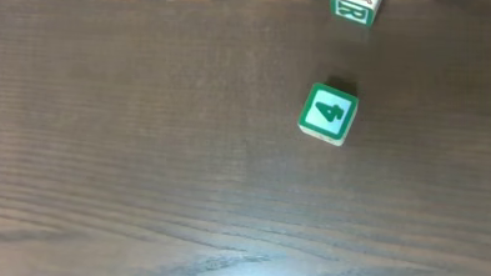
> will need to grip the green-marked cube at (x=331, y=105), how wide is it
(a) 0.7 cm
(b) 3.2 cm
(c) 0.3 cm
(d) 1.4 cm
b
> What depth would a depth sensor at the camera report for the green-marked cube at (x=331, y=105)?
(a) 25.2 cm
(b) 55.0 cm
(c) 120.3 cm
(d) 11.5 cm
a
